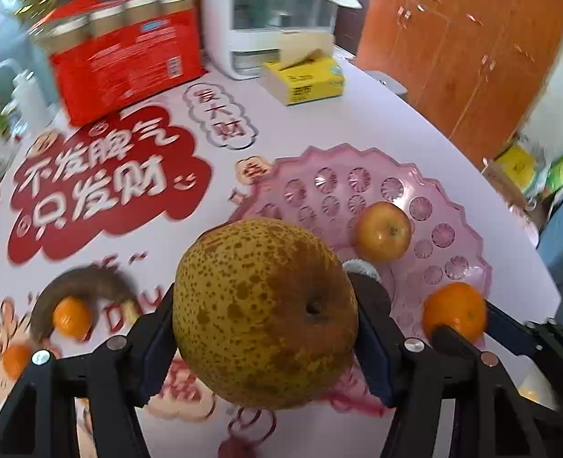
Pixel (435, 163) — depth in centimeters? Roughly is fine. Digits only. 43
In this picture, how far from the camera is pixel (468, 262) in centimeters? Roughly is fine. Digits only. 26
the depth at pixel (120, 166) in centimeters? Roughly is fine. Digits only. 34
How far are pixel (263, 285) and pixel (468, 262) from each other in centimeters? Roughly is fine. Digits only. 28
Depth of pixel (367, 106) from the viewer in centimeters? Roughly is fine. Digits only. 50
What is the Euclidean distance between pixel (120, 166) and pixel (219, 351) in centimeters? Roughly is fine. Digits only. 37
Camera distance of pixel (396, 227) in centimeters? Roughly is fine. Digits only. 26
